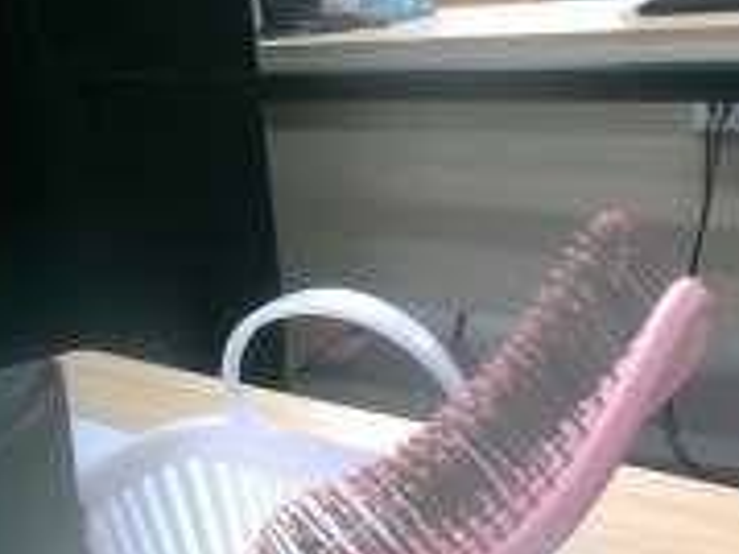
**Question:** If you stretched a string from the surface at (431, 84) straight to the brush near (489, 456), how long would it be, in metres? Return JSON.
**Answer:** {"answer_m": 1.01}

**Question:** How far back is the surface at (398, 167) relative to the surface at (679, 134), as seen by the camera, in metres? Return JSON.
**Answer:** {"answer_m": 0.31}

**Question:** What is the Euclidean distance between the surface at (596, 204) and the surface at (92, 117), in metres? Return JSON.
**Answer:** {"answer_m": 0.82}

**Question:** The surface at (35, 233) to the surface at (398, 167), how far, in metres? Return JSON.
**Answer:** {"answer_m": 0.65}

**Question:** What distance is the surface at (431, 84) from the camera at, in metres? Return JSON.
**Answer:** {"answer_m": 1.14}

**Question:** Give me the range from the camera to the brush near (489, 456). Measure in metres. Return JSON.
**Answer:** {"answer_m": 0.17}

